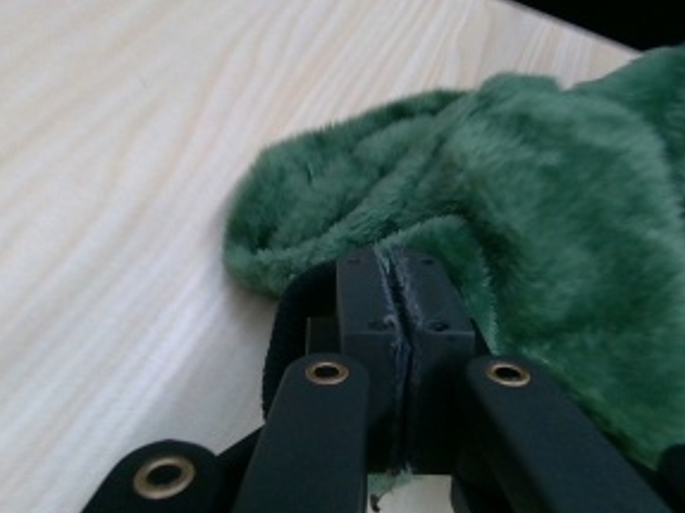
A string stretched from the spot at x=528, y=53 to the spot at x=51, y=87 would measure 26.5 centimetres.
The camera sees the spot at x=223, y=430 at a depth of 16.0 centimetres.
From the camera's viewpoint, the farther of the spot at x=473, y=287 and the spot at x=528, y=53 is the spot at x=528, y=53.
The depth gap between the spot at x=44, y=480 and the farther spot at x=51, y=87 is 8.8 centimetres.
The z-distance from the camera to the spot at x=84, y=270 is 18.3 centimetres.
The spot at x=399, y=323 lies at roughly 8.4 centimetres from the camera.
